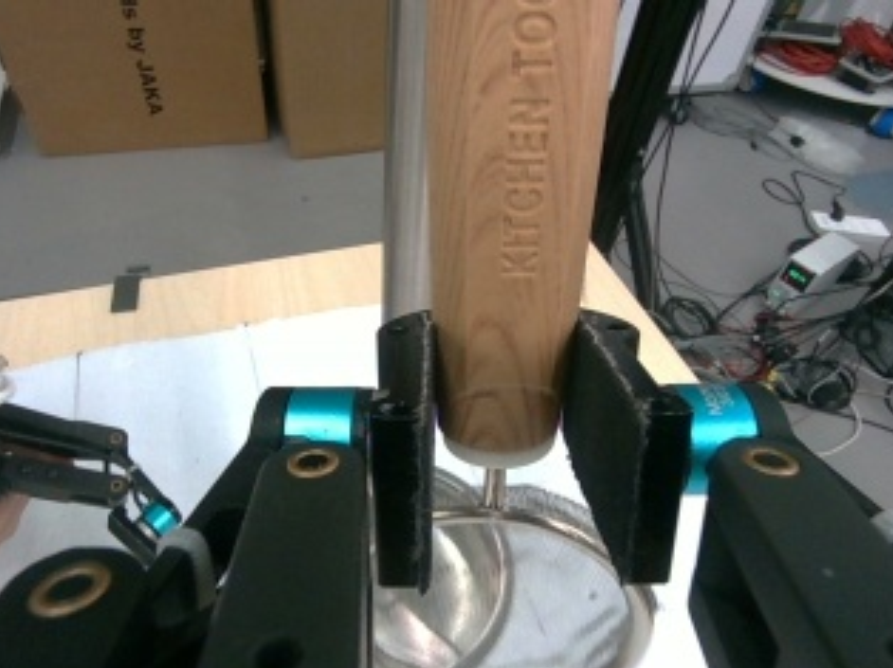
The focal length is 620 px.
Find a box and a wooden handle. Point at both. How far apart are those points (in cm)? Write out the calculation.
Box: at (135, 75), depth ≈ 159.4 cm
Wooden handle: at (519, 52), depth ≈ 8.1 cm
Offset across the image ≈ 102.7 cm
Depth offset = 159.4 − 8.1 = 151.3 cm
Straight-line distance = √(offset across the image² + depth offset²) = √(102.7² + 151.3²) = 182.9 cm
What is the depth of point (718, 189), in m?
2.038
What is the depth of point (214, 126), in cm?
175.9
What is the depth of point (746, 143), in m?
2.266
